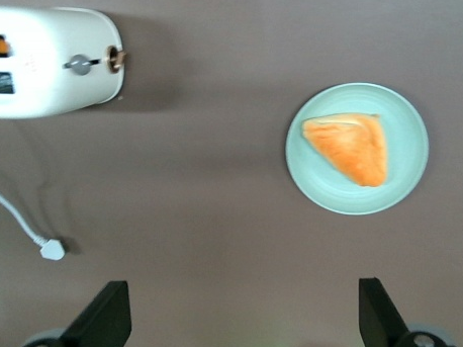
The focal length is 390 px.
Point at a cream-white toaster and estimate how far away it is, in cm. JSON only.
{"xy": [40, 71], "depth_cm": 43.8}
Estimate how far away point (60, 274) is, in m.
0.714
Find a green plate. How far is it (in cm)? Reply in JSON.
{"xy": [310, 175], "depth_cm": 59.2}
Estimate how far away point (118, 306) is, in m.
0.130
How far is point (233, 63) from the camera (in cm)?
57.3
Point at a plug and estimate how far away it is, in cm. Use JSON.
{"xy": [51, 251], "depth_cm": 66.5}
